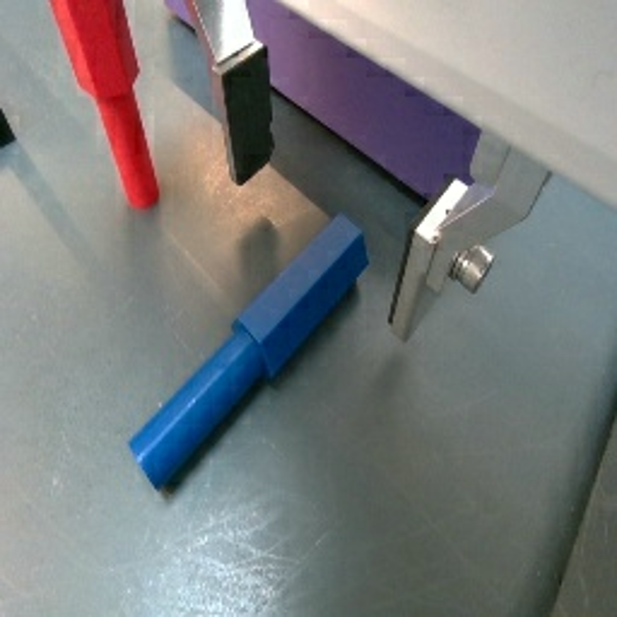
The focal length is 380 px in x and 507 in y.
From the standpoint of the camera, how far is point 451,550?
0.384ft

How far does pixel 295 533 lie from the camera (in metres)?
0.12

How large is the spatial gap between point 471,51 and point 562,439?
0.12 metres

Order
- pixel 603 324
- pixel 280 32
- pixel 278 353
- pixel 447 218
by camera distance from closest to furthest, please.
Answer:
pixel 447 218 → pixel 278 353 → pixel 603 324 → pixel 280 32

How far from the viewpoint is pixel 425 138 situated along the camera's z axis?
0.17 meters

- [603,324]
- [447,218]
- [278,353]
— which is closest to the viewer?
[447,218]

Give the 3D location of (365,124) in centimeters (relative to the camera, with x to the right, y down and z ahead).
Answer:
(3.1, -6.8, 18.4)

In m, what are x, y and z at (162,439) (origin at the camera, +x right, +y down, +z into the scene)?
(-0.042, 0.030, 0.113)

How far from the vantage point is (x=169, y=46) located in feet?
0.80

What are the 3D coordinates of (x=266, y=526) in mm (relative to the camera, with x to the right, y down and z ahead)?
(-11, 52, 119)

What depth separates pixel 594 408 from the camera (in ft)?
0.46

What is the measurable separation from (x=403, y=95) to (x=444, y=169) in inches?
1.20

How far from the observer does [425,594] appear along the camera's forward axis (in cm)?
11.2

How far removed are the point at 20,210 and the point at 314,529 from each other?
171 millimetres

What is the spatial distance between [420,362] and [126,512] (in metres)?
0.11

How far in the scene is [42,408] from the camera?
0.435ft

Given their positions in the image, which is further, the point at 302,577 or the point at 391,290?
the point at 391,290

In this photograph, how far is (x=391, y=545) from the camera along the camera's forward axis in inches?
4.62

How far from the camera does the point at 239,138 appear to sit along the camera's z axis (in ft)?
0.53

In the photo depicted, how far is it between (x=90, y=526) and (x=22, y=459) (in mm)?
31

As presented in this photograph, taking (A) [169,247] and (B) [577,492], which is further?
(A) [169,247]

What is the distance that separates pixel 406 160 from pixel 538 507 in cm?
11.9

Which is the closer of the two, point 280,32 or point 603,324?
point 603,324
